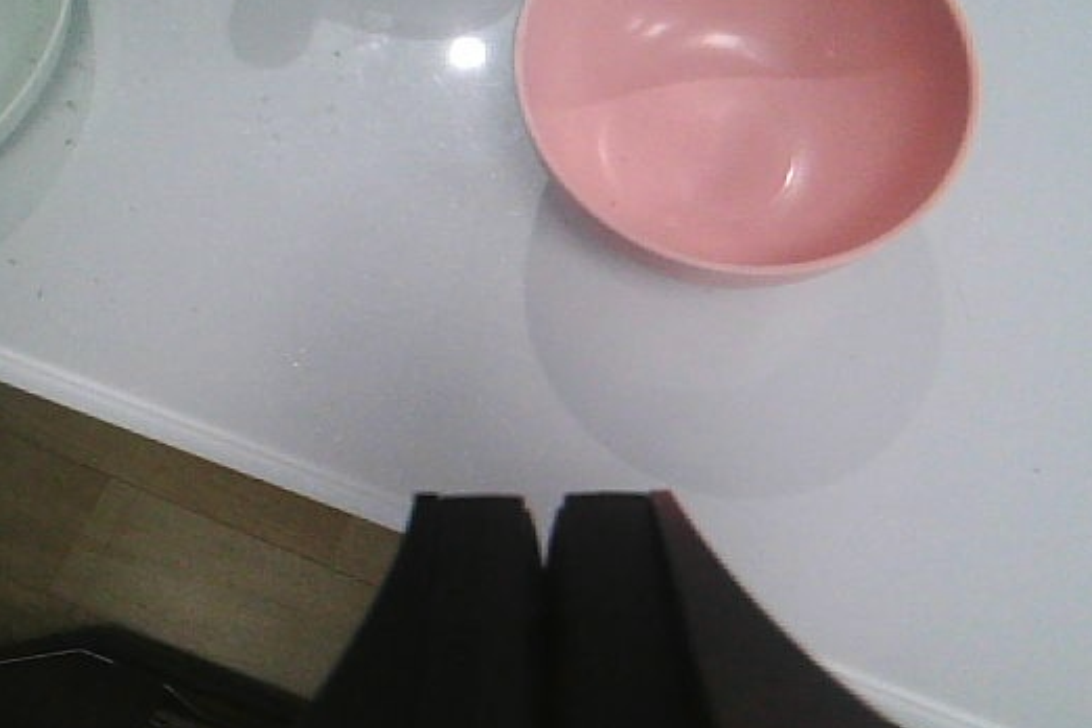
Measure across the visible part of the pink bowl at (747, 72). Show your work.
Physical span ≈ 13.1 cm
Edges: (523, 15), (967, 136)
Span in the image = √((967 - 523)² + (136 - 15)²) = 460 px
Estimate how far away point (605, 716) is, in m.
0.078
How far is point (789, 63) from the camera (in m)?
0.349
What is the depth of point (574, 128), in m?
0.331
